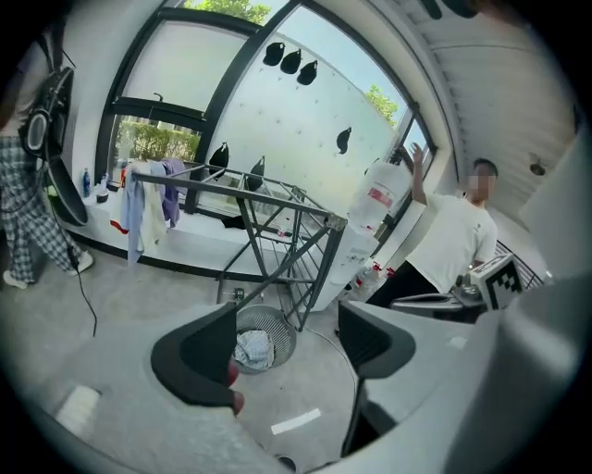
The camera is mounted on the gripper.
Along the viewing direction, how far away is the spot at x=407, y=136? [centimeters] 116.8 cm or so.
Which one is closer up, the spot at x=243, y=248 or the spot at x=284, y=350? The closer one is the spot at x=284, y=350.
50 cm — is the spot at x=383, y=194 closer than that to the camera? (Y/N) N
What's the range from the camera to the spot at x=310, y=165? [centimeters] The camera is 116.3 cm from the spot at x=310, y=165.
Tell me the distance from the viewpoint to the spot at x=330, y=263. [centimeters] About 59.6 cm.
